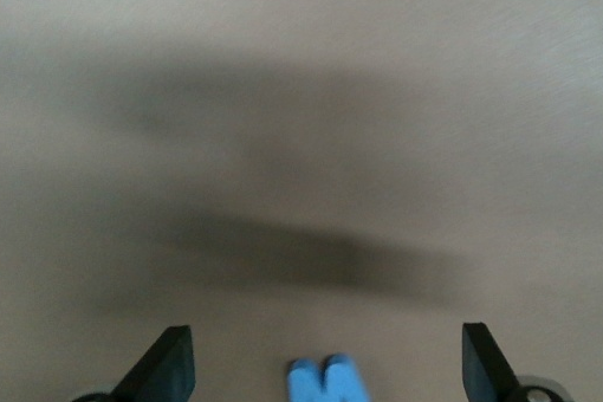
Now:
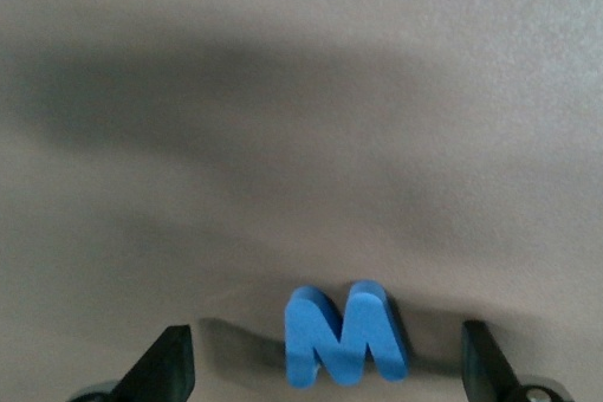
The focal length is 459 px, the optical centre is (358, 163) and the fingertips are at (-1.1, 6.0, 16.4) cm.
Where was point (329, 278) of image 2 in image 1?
[316, 353]
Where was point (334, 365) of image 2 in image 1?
out of view
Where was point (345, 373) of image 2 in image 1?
out of view
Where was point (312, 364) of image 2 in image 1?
out of view
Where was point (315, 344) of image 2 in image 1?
[309, 397]
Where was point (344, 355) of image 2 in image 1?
out of view
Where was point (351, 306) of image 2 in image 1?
[332, 371]
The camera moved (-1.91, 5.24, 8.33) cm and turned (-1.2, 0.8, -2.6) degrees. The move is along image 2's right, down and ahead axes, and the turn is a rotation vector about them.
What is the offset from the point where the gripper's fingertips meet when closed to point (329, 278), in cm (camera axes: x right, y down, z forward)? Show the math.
Match in image 1: (316, 353)
Lens distortion: small
Corrected for the turn = (316, 353) rotated by (1.2, -0.8, 2.6) degrees = (302, 340)
Shift in y = 340 - 278 = 62 px
Pixels from centre = 340 - 163 = 177 px
Depth = (focal length * move down - pixels from centre * move ahead) / shift = (459 * 5.24 - 177 * 8.33) / 62 = (2405.16 - 1474.41) / 62 = 930.75 / 62 = 15.0 cm
Right of the camera = (x - centre x) * depth / focal length = (329 - 358) * 15.0 / 459 = -0.9 cm
Down from the camera = (y - centre y) * depth / focal length = (278 - 163) * 15.0 / 459 = 3.8 cm
Offset = (right, down, depth) - fingertips = (-0.9, 3.8, 15.0) - (-1.1, 6.0, 16.4) = (0.2, -2.2, -1.4) cm
Between the fingers? no
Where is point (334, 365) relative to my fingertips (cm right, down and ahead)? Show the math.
Match in image 1: out of view, so can't triangulate
Depth by eye: about 14.5 cm
Right of the camera = (x - centre x) * depth / focal length = (334 - 358) * 14.5 / 459 = -0.8 cm
Down from the camera = (y - centre y) * depth / focal length = (365 - 163) * 14.5 / 459 = 6.4 cm
Offset = (right, down, depth) - fingertips = (-0.8, 6.4, 14.5) - (-1.1, 6.0, 16.4) = (0.3, 0.4, -1.9) cm
Between the fingers? yes
